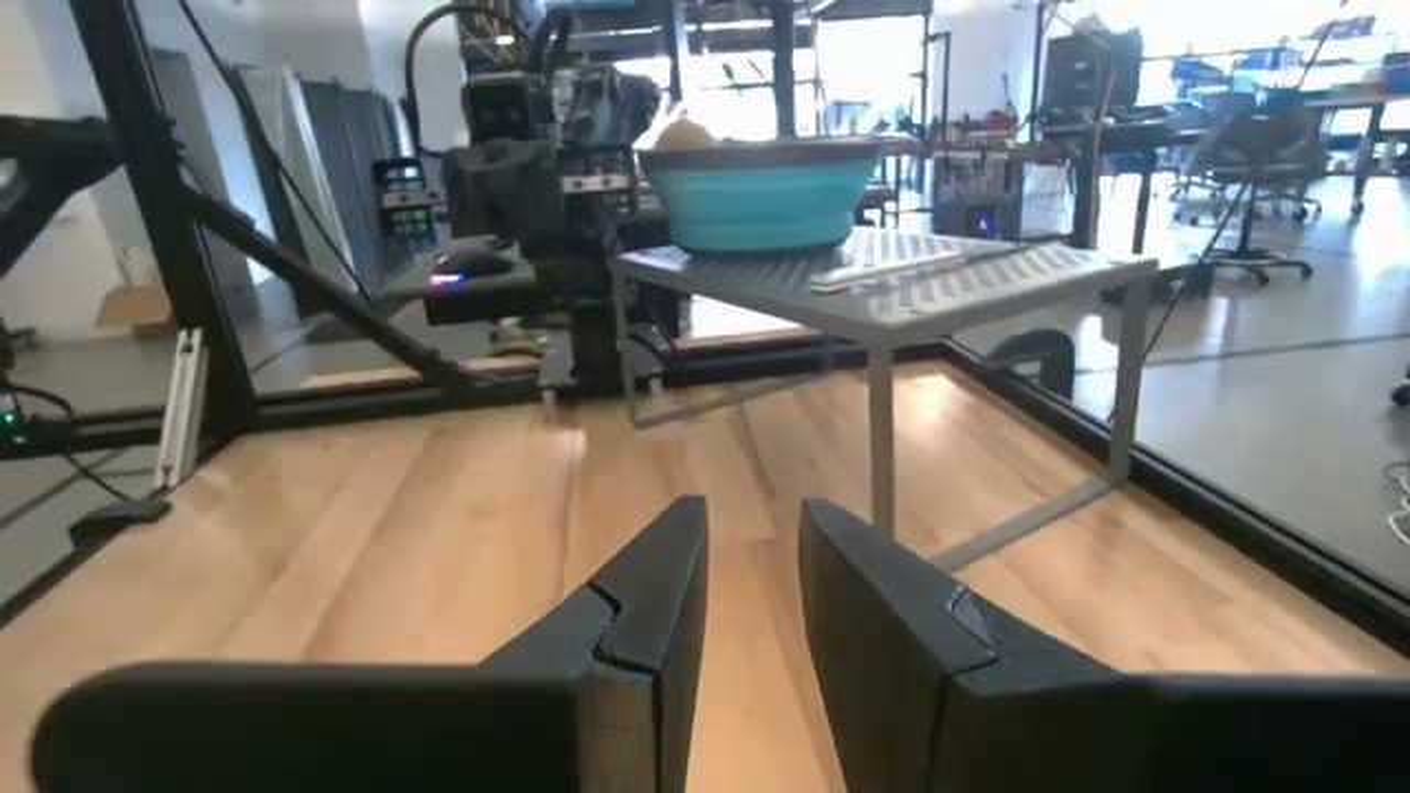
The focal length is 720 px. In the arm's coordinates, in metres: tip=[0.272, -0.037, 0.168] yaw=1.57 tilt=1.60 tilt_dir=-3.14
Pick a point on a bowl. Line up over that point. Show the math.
Bowl: pixel (767, 188)
Spot straight below the gripper: below the image
Gap right in the image ≈ 0.034 m
Gap up in the image ≈ 0.395 m
Image right, in the arm's axes = (cos(yaw), sin(yaw)) = (cos(1.57), sin(1.57)) = (0.001, 1.000)
Image up, in the arm's axes = (-sin(yaw), cos(yaw)) = (-1.000, 0.001)
Move = gap right × image right + gap up × image up = 0.034 × (0.001, 1.000) + 0.395 × (-1.000, 0.001) = (-0.395, 0.034) m
Target = tip + move = (0.272, -0.037) + (-0.395, 0.034) = (-0.123, -0.003) m
Distance to move = √((-0.395)² + 0.034²) = 0.396 m
Lined up already (within 0.02 m)? 0.396 ≥ 0.02, so no
